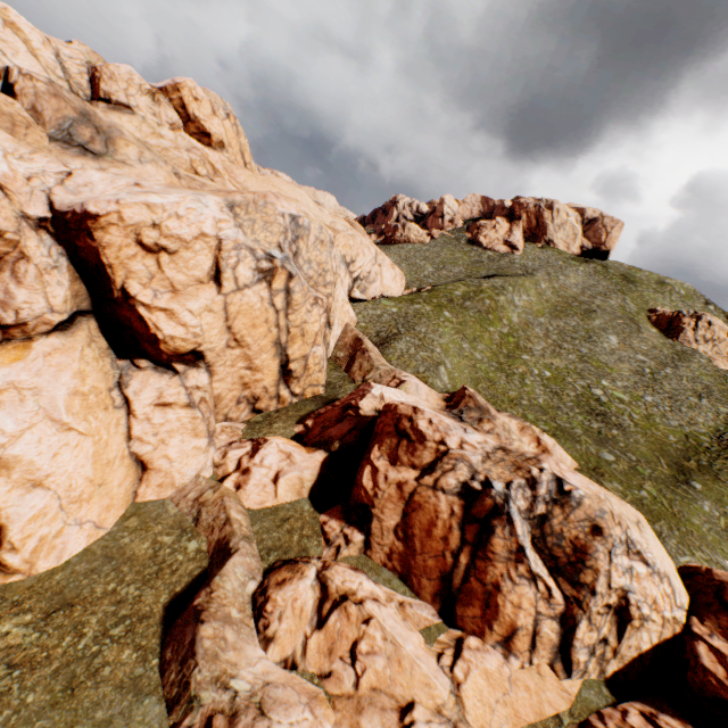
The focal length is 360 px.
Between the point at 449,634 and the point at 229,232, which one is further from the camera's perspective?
the point at 229,232

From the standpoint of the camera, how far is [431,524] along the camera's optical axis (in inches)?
719

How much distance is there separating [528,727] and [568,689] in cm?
269

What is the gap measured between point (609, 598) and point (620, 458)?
20.5 m

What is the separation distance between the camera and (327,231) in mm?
30078

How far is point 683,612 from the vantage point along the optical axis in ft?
55.8

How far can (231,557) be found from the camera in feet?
54.1

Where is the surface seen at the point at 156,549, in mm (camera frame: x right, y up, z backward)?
(-9615, -8614, -16859)

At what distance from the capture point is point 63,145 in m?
23.7

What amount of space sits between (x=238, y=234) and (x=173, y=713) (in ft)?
73.8

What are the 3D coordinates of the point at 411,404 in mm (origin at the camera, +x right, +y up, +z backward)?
(2971, -2541, -22906)

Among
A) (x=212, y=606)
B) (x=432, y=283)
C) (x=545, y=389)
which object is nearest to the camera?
(x=212, y=606)

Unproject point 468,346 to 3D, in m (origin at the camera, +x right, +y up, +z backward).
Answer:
(12.74, 2.16, -44.56)

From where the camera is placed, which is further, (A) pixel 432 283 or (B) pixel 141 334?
(A) pixel 432 283

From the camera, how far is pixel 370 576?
1789cm

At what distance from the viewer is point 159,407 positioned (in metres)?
20.7

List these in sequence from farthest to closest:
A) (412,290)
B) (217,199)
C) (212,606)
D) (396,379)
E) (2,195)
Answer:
(412,290) → (396,379) → (217,199) → (2,195) → (212,606)

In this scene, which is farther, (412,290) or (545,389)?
(412,290)

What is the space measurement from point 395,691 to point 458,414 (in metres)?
20.5

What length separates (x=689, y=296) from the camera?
252ft

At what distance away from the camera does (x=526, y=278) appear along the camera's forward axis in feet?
228

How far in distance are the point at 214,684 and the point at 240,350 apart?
17139 millimetres

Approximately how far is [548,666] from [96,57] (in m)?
63.2
